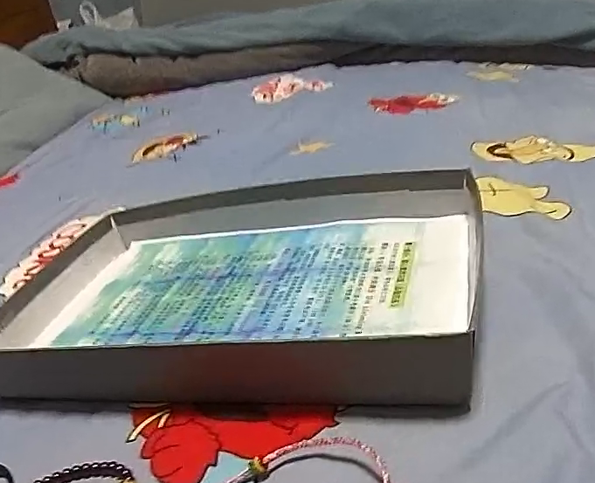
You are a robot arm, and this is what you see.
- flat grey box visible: yep
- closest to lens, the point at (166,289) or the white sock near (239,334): no white sock in view
